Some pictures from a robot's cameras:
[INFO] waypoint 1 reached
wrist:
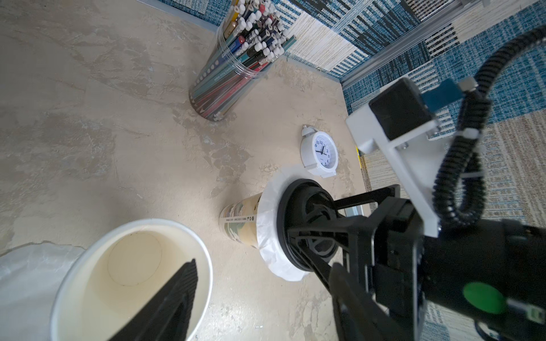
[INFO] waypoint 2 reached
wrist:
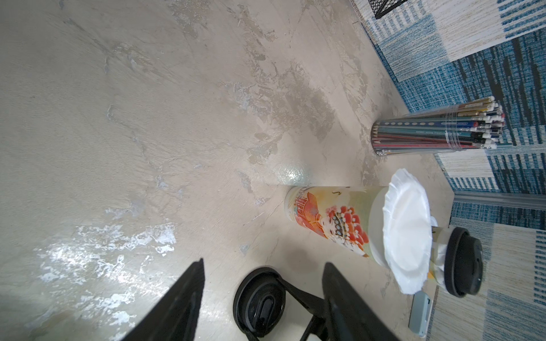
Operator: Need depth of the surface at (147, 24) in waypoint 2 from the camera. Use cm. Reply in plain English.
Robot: The image puts the surface at (147, 24) in waypoint 2 at a depth of 23.2 centimetres.
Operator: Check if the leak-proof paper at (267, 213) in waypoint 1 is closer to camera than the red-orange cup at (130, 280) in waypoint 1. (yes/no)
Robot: yes
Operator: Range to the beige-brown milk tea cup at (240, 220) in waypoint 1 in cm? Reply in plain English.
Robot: From where the picture was taken, the beige-brown milk tea cup at (240, 220) in waypoint 1 is about 26.0 centimetres away.
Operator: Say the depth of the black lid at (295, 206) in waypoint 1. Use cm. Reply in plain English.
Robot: The distance between the lens and the black lid at (295, 206) in waypoint 1 is 19.9 centimetres.
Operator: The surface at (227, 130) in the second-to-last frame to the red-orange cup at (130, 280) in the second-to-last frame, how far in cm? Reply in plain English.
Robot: The red-orange cup at (130, 280) in the second-to-last frame lies at a distance from the surface at (227, 130) in the second-to-last frame of about 26.4 centimetres.
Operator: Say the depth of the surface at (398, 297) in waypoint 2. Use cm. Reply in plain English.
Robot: Relative to the camera, the surface at (398, 297) in waypoint 2 sits at a depth of 48.8 centimetres.
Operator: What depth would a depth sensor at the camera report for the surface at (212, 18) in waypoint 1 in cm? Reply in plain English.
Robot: The camera sees the surface at (212, 18) in waypoint 1 at a depth of 42.9 centimetres.
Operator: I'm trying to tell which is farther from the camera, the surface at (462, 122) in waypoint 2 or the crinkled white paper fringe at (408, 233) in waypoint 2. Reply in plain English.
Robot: Of the surface at (462, 122) in waypoint 2 and the crinkled white paper fringe at (408, 233) in waypoint 2, the one farther from the camera is the surface at (462, 122) in waypoint 2.
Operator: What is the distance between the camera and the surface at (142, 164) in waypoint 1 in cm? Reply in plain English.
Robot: The image puts the surface at (142, 164) in waypoint 1 at a depth of 28.7 centimetres.
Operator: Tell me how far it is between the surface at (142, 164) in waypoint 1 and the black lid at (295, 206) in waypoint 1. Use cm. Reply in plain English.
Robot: The surface at (142, 164) in waypoint 1 and the black lid at (295, 206) in waypoint 1 are 23.6 centimetres apart.
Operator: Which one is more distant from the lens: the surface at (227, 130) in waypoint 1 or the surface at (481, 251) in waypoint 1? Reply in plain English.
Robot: Of the two, the surface at (227, 130) in waypoint 1 and the surface at (481, 251) in waypoint 1, the farther is the surface at (227, 130) in waypoint 1.
